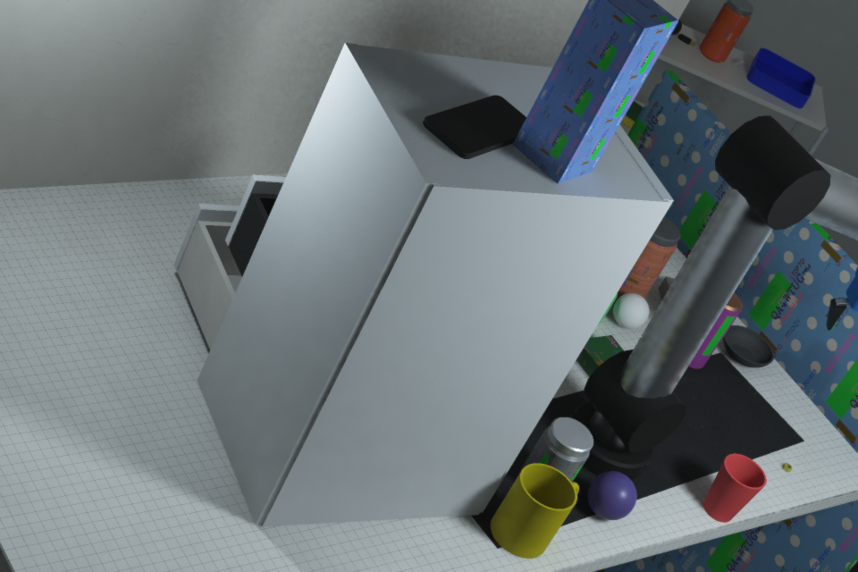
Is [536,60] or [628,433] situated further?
[536,60]

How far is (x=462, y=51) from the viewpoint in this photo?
8.850 feet

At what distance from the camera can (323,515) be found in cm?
212.3

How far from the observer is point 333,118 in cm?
194.9

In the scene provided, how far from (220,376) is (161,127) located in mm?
456

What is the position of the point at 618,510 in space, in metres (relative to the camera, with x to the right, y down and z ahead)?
(0.255, 0.303, 2.316)

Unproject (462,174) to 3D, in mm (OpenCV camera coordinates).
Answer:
(36, -118, 1820)

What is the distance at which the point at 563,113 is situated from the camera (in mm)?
1854

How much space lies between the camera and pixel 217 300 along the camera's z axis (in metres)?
2.255

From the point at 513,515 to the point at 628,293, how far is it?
24.34 inches

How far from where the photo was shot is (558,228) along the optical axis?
75.09 inches

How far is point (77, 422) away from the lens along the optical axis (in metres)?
2.101

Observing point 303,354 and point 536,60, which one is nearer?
point 303,354

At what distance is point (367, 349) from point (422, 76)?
0.315 m

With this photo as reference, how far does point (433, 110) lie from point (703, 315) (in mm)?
562

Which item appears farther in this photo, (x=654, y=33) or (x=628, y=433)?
(x=628, y=433)

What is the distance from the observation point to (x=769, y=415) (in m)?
2.703
